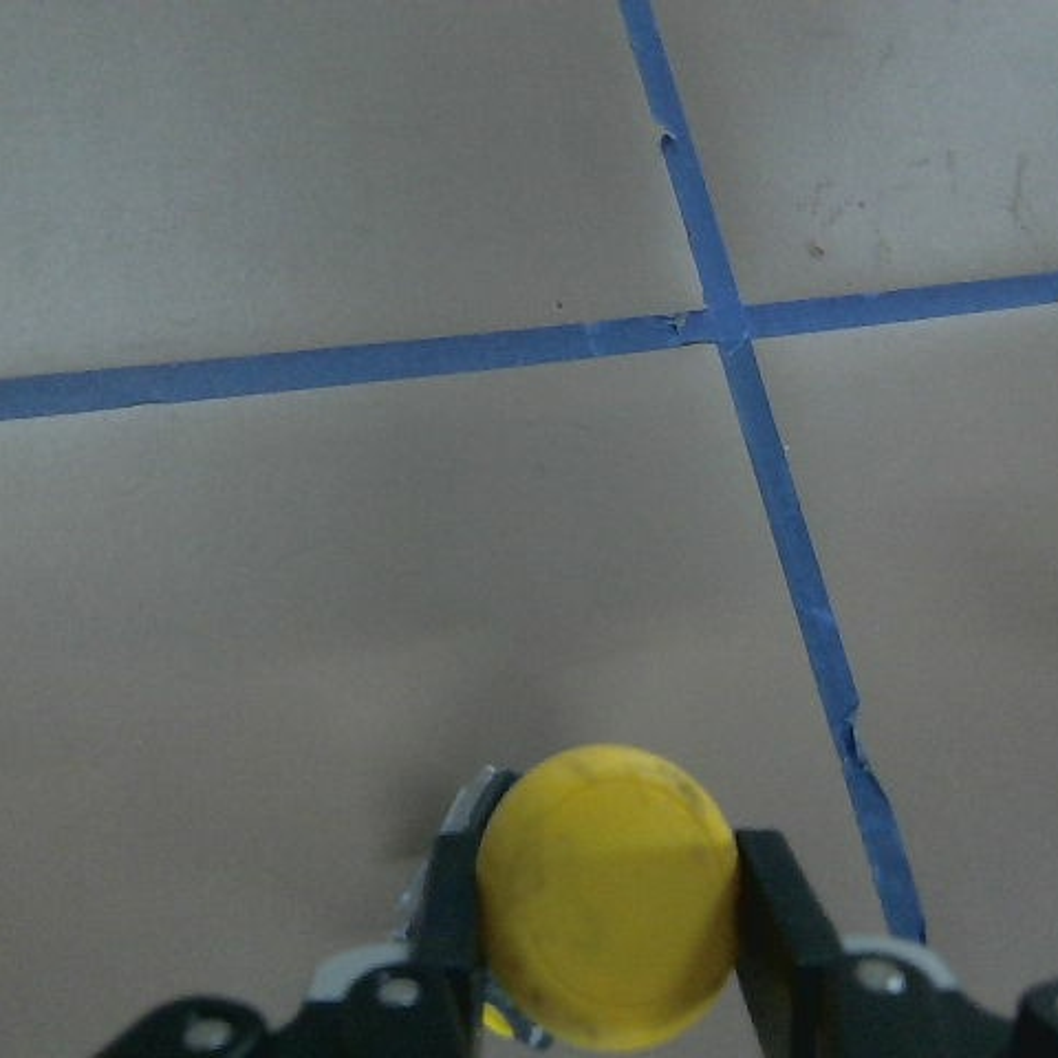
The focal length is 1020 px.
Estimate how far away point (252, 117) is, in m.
0.265
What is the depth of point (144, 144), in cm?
25.6
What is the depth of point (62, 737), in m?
0.211
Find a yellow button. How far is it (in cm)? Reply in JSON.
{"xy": [607, 860], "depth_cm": 14.3}
